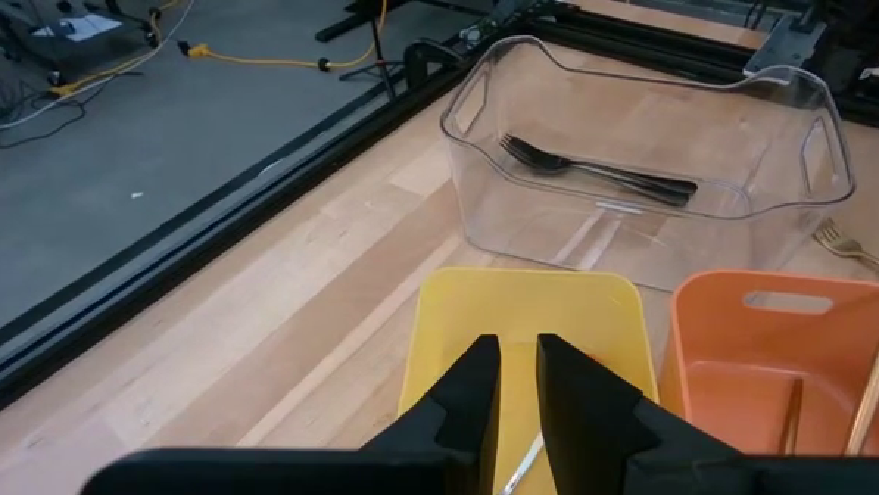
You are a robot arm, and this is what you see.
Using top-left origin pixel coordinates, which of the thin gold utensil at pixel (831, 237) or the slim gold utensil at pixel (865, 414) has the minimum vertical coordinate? The thin gold utensil
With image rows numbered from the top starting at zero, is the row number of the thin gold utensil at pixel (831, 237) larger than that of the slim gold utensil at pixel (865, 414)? No
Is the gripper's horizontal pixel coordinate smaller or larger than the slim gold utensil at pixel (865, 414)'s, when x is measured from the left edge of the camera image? Smaller
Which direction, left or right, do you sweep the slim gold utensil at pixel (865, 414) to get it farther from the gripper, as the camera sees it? Right
